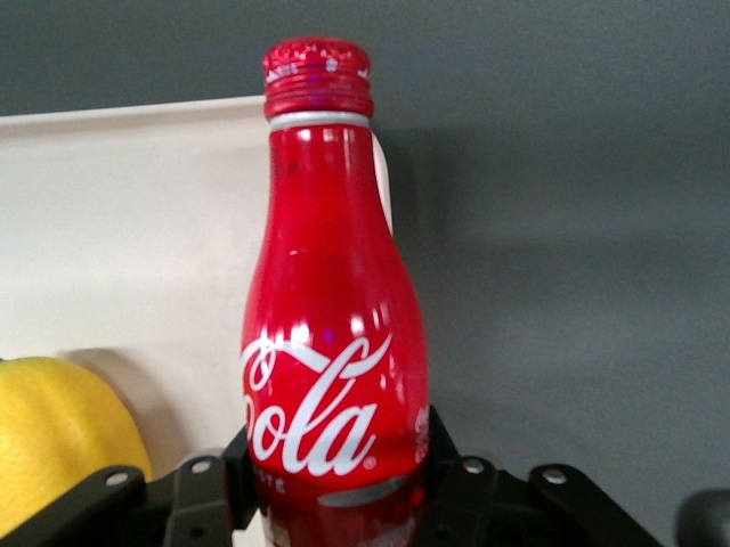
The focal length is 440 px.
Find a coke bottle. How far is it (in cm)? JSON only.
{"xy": [330, 343], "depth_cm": 9.8}
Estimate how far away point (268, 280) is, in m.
0.105
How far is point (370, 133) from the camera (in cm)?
11.1
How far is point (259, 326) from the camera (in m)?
0.104
